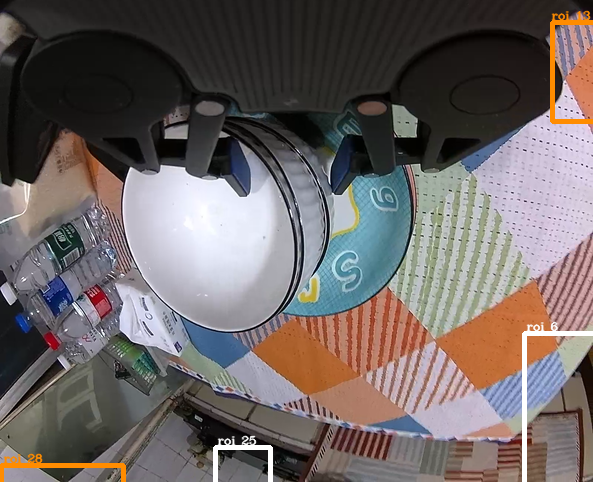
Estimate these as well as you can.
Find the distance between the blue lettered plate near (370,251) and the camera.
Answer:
20.5 centimetres
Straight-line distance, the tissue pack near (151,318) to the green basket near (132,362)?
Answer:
15.3 centimetres
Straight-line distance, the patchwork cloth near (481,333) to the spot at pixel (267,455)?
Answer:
120.2 centimetres
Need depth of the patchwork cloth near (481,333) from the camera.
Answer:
23.3 centimetres
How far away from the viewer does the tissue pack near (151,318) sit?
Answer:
38.1 centimetres
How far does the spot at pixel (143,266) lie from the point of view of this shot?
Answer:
16.2 centimetres
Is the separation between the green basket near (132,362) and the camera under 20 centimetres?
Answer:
no
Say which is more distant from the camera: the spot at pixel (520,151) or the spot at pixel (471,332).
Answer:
the spot at pixel (471,332)
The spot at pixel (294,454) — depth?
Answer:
99.7 centimetres
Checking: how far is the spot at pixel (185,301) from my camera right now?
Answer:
16.8 centimetres
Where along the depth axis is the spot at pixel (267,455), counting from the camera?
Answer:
102.2 centimetres
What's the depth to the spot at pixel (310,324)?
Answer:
32.2 centimetres
